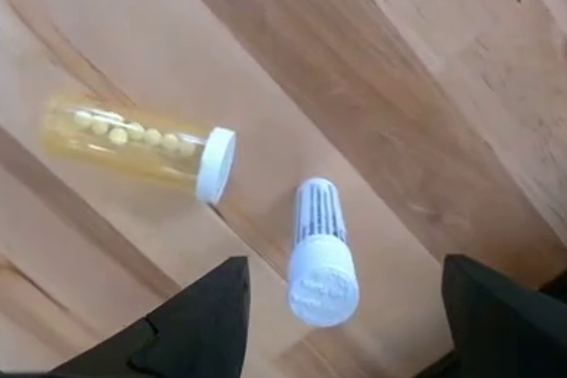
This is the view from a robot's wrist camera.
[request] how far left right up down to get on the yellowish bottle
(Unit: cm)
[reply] Relative to where the gripper currently aims, the yellowish bottle lies 6.1 centimetres to the left and 0.7 centimetres up.
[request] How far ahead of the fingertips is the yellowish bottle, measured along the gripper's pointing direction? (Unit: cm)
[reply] Measured along the approach axis, the fingertips are short of the yellowish bottle by 7.6 centimetres.
